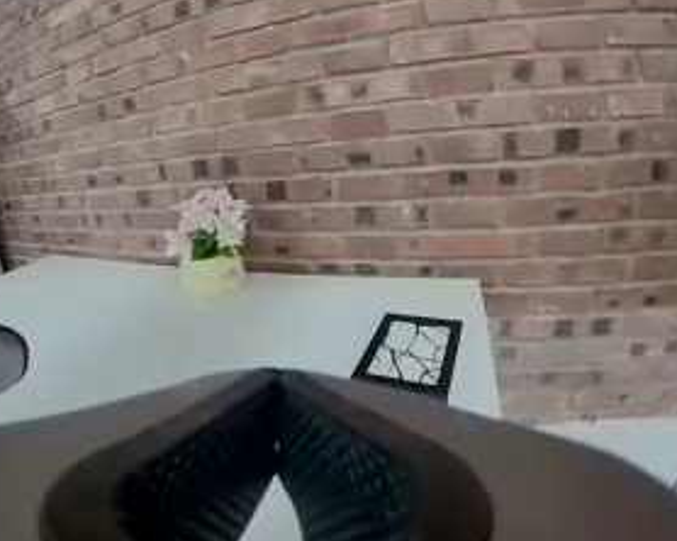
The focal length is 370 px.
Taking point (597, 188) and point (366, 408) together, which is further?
point (597, 188)

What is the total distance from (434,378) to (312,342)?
0.580 ft

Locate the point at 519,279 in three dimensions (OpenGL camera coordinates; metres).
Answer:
(0.330, -0.023, -0.660)

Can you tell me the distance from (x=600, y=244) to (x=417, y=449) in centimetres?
69.6

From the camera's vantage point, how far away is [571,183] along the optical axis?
571 millimetres

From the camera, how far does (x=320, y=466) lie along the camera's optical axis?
0.090 meters

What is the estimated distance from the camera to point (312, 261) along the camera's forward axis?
0.748 meters

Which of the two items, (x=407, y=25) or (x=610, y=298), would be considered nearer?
(x=407, y=25)

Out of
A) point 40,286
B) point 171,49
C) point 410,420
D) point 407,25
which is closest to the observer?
point 410,420

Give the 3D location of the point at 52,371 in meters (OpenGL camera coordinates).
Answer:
(-0.417, -0.172, -0.459)

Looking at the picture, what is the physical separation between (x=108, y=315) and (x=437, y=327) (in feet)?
1.858

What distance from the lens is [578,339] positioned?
680mm

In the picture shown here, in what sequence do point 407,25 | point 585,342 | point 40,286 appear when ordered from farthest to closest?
point 40,286, point 585,342, point 407,25

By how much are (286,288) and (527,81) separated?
0.546 metres

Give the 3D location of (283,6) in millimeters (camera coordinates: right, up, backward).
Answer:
(-87, 470, -545)

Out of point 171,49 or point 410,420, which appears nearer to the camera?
point 410,420

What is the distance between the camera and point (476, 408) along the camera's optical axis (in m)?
0.383

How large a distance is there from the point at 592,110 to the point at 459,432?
650 mm

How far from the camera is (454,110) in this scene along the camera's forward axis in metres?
0.566

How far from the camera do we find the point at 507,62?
0.513 meters

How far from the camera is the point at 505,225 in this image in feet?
2.055

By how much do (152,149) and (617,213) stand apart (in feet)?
3.090

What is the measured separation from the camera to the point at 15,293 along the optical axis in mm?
704
